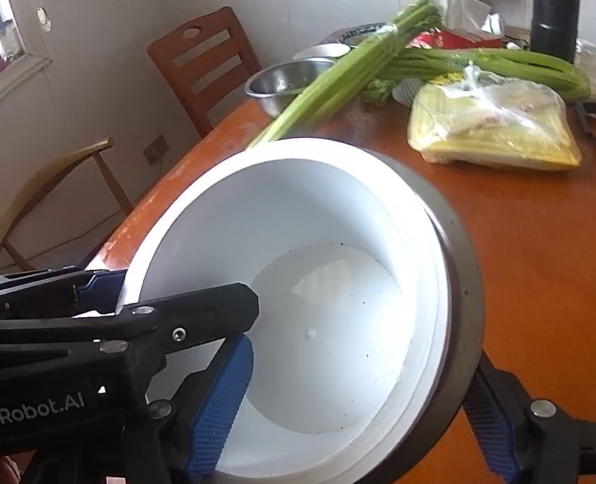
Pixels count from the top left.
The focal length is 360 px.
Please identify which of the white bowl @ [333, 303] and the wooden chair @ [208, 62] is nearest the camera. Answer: The white bowl is closer.
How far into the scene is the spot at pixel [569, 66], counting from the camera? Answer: Around 16.5 in.
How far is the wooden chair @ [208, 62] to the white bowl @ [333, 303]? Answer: Around 47.4 in.
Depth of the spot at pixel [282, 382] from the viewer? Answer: Its depth is about 5.0 in.
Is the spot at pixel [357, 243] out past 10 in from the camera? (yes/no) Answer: No
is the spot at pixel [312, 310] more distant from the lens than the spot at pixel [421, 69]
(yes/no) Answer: No
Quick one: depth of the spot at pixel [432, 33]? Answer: Looks like 20.8 in.
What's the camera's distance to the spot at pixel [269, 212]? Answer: 5.2 in from the camera.
